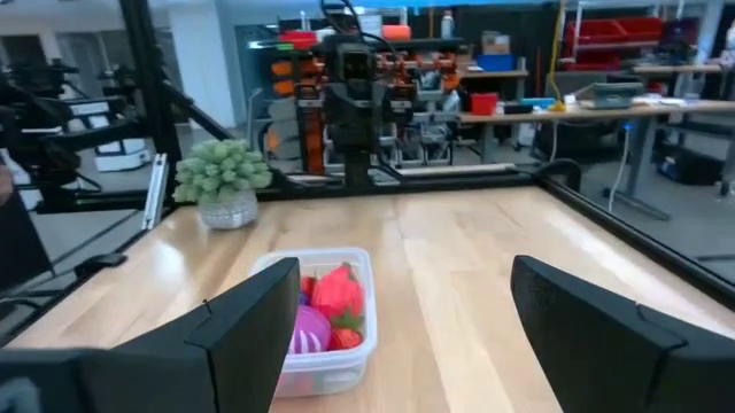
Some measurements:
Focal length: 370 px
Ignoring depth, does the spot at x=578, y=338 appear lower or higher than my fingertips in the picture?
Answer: Lower.
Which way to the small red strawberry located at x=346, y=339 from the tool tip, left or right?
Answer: Left!
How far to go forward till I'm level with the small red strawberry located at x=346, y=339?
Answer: 6.3 in forward.
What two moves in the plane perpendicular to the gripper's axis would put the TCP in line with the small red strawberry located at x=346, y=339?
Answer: 1.2 in left / 6.3 in down.
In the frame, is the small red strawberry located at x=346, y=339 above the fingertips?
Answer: No.
